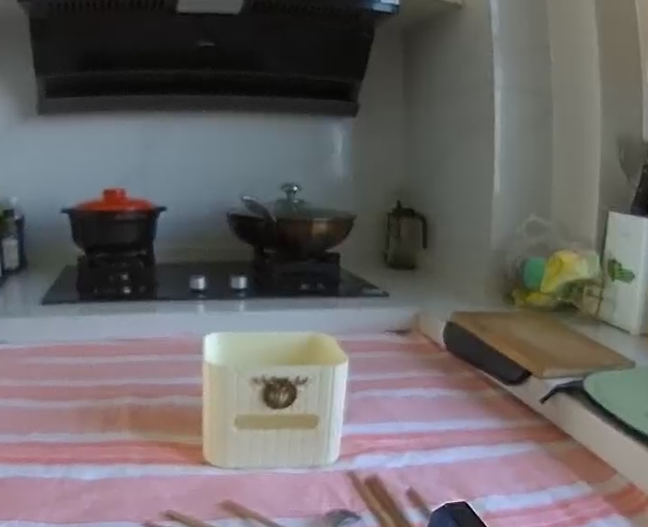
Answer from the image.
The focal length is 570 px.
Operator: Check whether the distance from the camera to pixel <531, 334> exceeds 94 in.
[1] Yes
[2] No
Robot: [2] No
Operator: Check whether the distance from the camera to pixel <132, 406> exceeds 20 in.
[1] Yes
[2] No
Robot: [1] Yes
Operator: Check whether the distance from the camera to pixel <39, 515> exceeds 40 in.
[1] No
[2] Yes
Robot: [1] No
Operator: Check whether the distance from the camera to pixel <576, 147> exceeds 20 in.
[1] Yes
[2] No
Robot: [1] Yes
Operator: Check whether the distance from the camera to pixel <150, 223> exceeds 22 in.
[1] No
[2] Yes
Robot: [2] Yes
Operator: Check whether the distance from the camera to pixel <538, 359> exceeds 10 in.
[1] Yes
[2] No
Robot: [1] Yes
